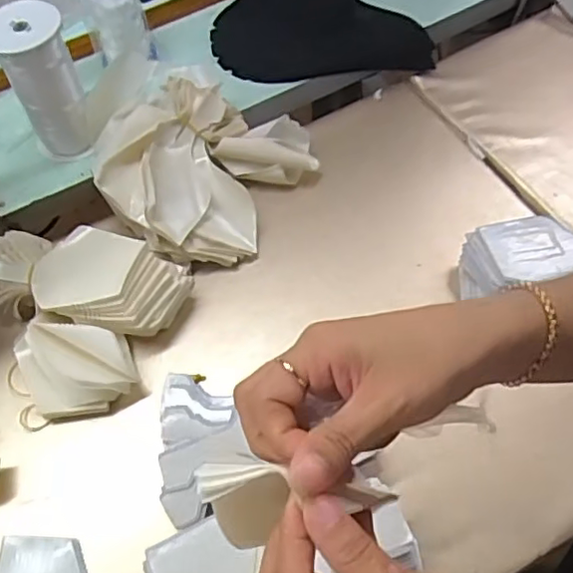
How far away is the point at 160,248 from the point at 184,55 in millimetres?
296

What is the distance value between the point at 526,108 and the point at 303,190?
29.1 cm

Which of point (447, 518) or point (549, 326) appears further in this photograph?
point (447, 518)

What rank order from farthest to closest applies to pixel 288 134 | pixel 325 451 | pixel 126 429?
pixel 288 134, pixel 126 429, pixel 325 451

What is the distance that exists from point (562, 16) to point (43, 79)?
66.6 centimetres

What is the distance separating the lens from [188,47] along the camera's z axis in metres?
0.805

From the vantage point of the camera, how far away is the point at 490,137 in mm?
752

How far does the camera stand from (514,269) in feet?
2.011

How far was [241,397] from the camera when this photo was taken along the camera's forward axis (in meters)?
0.296

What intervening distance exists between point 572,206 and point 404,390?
52.0 cm

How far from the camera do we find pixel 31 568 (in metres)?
0.503

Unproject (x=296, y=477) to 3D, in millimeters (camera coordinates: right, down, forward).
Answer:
(4, 79, 254)

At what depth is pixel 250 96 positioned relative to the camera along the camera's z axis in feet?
2.532

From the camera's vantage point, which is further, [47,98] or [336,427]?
[47,98]

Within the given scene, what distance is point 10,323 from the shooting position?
2.082 ft

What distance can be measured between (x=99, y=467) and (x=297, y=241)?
12.50 inches

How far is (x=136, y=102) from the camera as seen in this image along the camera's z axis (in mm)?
685

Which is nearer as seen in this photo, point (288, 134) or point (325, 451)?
point (325, 451)

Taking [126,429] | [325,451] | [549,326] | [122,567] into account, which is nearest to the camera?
[325,451]

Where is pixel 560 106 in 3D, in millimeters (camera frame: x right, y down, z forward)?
(328, -216, 767)

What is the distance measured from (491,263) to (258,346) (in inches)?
9.56

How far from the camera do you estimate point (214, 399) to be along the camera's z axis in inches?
23.30

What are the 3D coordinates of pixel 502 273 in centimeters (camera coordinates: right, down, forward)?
(20.8, -1.2, 61.0)
